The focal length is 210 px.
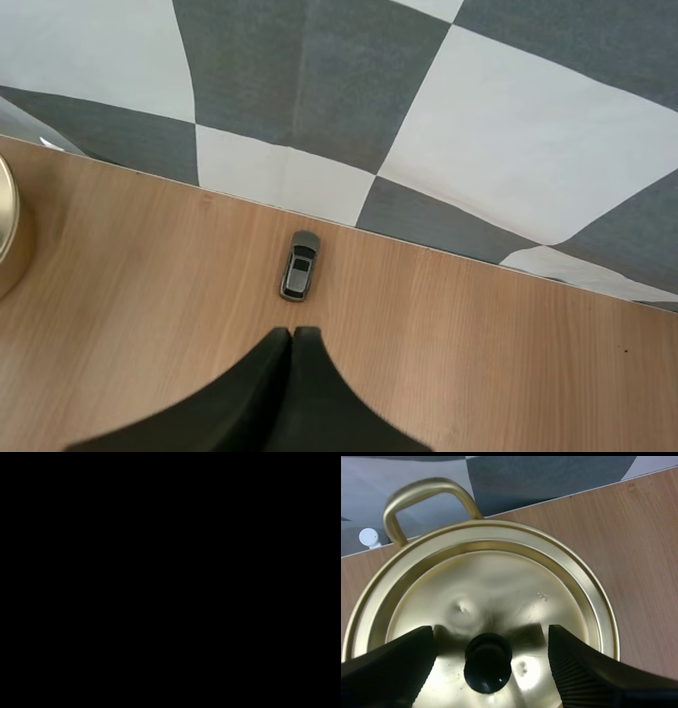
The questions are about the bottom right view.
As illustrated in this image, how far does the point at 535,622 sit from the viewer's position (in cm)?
13.9

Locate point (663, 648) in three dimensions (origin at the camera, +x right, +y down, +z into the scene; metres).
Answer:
(0.163, 0.073, 0.220)

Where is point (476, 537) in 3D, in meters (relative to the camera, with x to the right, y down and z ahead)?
(-0.023, -0.028, 0.129)

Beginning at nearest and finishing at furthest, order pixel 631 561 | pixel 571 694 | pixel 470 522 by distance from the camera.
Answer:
1. pixel 571 694
2. pixel 470 522
3. pixel 631 561

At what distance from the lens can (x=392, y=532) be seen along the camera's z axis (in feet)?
0.388

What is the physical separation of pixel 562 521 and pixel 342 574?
0.217 meters

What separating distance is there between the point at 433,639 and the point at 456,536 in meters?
0.064

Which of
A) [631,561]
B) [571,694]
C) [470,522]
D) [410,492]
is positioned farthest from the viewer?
[631,561]

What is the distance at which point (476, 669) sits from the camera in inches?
4.05

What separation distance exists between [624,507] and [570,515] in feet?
0.202

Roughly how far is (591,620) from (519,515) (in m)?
0.124

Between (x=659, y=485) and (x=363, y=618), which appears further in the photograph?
(x=659, y=485)

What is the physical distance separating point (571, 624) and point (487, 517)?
0.130 meters

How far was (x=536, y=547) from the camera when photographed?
13.4 centimetres

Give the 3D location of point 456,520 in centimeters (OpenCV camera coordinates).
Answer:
(-5.6, -5.9, 19.9)

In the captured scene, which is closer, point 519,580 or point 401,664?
point 401,664

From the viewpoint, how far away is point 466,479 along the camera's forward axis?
0.478 feet

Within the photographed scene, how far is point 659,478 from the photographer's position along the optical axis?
8.73 inches

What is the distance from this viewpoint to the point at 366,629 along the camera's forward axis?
0.121 m

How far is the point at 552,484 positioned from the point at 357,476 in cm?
15.2

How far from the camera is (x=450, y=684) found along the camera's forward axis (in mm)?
131

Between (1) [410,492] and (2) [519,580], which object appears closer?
(1) [410,492]

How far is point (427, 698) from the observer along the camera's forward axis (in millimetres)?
131
